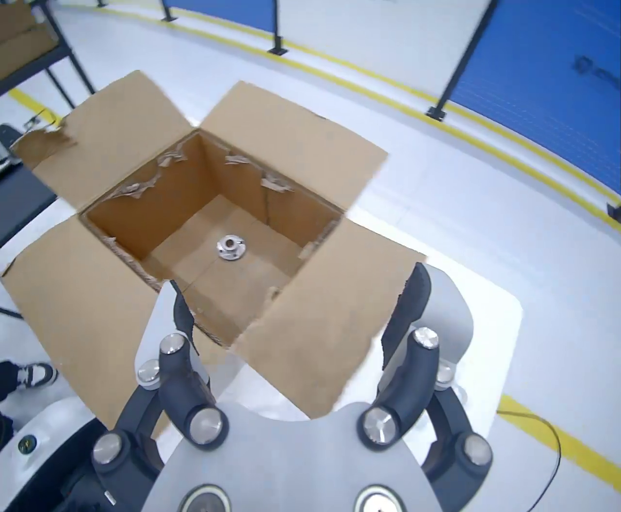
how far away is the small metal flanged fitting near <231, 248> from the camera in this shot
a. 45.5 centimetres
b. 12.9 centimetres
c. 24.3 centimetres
a. 45.5 centimetres
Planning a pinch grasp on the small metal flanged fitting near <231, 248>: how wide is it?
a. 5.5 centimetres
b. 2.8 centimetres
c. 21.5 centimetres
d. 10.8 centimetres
a. 5.5 centimetres
